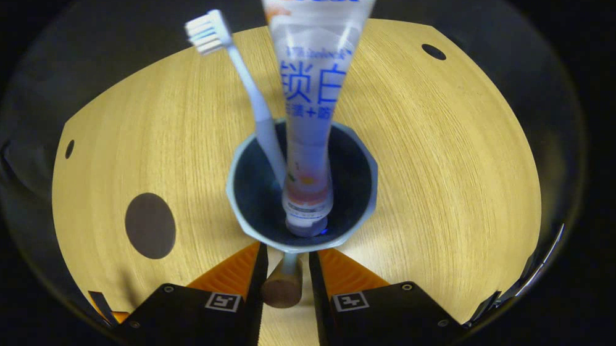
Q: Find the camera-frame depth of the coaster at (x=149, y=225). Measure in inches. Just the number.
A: 6.7
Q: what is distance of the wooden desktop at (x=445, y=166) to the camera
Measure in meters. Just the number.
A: 0.201
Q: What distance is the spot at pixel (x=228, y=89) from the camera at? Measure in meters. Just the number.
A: 0.226
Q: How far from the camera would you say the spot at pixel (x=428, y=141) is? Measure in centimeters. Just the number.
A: 21.1
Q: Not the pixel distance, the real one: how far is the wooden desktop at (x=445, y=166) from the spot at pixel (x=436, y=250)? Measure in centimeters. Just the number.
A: 11.1
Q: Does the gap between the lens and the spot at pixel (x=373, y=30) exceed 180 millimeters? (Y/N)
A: Y
